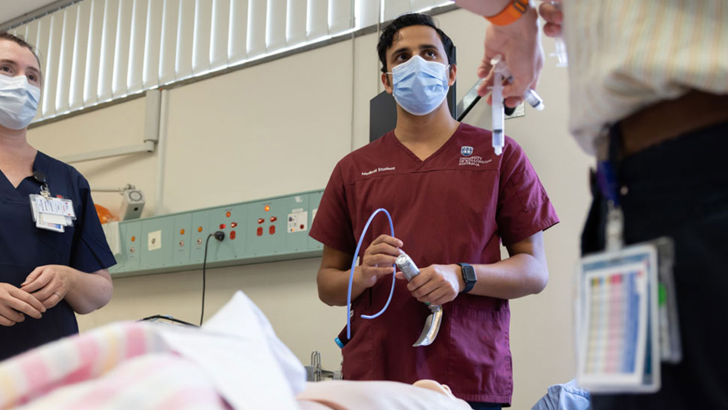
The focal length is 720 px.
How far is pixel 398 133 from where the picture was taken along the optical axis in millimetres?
2102

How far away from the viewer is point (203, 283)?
376 centimetres

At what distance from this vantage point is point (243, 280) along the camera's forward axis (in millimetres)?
3672

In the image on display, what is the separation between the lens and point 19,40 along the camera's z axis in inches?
91.4

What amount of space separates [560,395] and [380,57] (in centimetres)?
129

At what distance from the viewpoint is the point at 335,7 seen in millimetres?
3695

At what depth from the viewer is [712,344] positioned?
64 centimetres

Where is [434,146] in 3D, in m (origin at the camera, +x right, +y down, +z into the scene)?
(0.20, -0.17, 2.03)

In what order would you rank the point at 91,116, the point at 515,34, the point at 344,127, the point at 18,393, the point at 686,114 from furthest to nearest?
the point at 91,116, the point at 344,127, the point at 515,34, the point at 686,114, the point at 18,393

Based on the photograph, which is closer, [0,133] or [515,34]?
[515,34]

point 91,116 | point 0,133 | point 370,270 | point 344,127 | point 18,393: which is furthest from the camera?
point 91,116

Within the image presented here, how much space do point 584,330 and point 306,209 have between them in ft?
8.98

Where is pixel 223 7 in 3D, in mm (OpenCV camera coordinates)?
(-809, -1133, 4133)

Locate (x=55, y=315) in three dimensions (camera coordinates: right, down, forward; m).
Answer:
(-0.88, 0.31, 2.06)

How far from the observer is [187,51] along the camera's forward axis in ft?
13.9

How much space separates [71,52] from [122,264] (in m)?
1.65

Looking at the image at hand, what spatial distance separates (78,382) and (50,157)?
180 centimetres

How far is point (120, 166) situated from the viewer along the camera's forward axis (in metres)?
4.37

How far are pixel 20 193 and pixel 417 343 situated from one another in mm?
1228

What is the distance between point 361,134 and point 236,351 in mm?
2843

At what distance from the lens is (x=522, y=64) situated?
114 centimetres

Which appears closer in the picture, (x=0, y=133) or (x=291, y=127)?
(x=0, y=133)

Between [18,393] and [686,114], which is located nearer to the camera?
[18,393]
